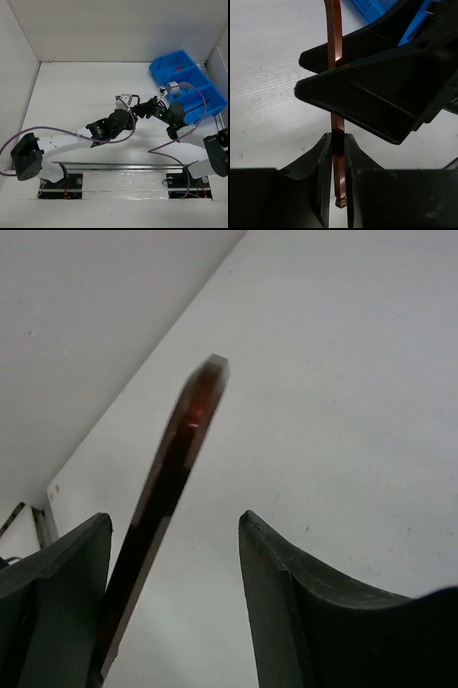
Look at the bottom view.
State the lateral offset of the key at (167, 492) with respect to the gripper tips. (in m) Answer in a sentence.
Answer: Measured left/right from the fingertips, the key at (167, 492) sits 0.001 m left.
